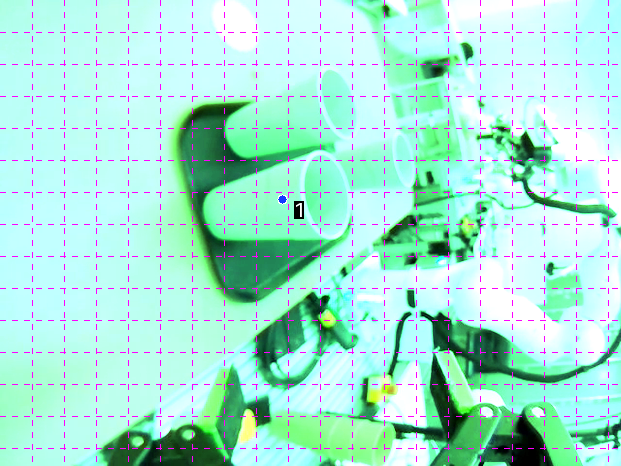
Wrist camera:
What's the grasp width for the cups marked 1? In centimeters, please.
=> about 7.4 cm
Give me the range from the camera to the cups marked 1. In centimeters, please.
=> about 32.1 cm
